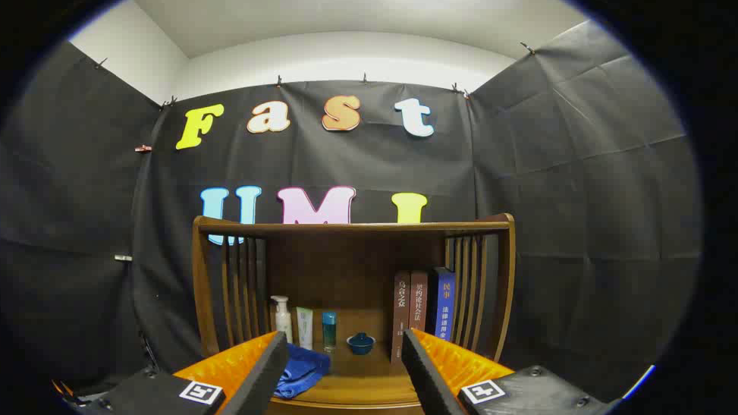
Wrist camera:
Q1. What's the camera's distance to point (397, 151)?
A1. 44.6 in

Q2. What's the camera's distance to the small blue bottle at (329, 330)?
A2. 21.7 in

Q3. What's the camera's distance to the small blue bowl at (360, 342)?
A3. 20.4 in

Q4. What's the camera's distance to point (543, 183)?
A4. 30.8 in

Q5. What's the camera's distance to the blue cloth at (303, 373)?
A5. 13.4 in

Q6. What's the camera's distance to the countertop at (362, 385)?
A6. 14.0 in

